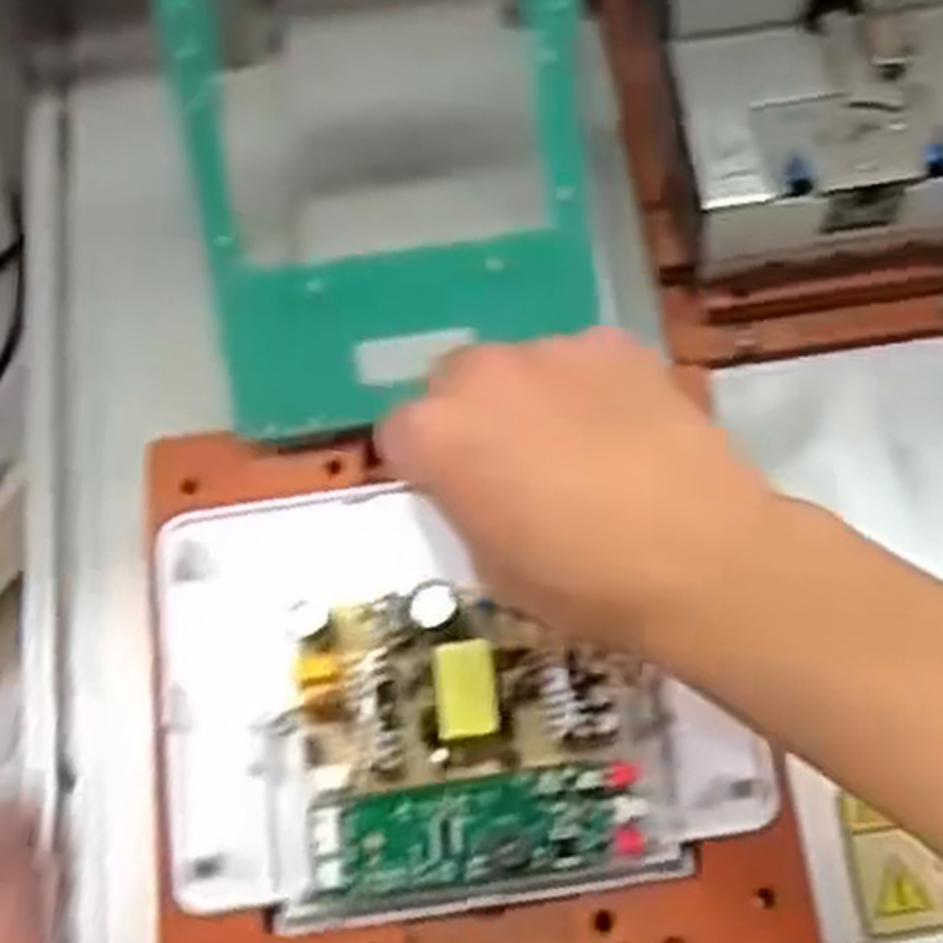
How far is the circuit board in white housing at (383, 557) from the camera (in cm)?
43.4
